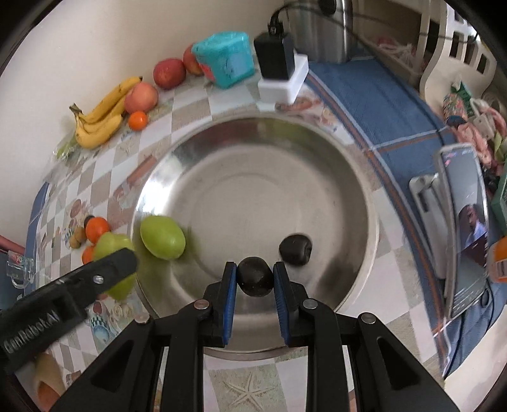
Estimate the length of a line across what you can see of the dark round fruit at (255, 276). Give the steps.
Real span ≈ 2.6 cm
Edges: (255, 256), (255, 297)
Span in pixels = 297 - 256 = 41 px
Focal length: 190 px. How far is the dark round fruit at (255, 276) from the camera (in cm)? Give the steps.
Distance from the camera = focal length * real span / span in pixels = 190 * 2.6 / 41 = 12.0 cm
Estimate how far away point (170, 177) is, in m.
0.206
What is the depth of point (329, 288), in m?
0.138
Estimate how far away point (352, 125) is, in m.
0.196
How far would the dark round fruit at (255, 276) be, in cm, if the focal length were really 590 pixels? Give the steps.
Distance from the camera = focal length * real span / span in pixels = 590 * 2.6 / 41 = 37.4 cm
